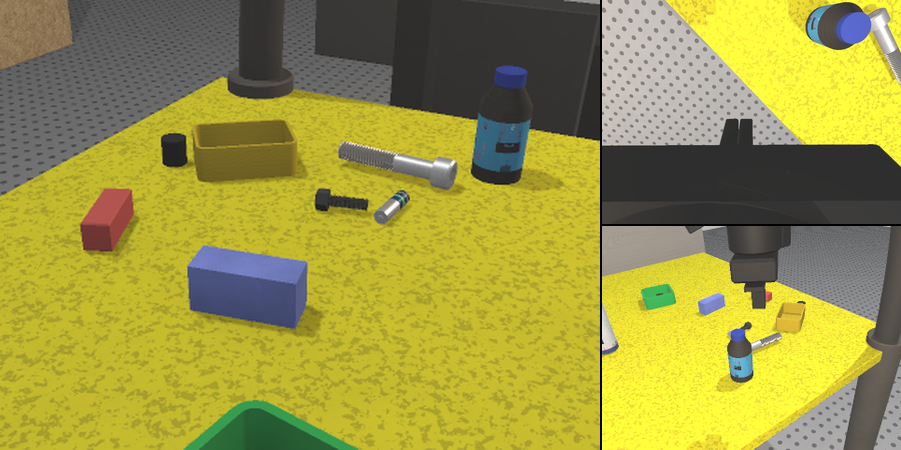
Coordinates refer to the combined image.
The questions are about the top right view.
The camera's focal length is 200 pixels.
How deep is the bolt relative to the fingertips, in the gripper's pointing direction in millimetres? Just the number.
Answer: 196
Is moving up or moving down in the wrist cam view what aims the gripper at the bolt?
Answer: up
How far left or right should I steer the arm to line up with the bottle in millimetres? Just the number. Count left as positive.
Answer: -98
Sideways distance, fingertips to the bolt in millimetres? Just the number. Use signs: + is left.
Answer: -202
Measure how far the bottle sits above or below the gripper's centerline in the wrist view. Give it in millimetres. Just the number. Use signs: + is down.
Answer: -60
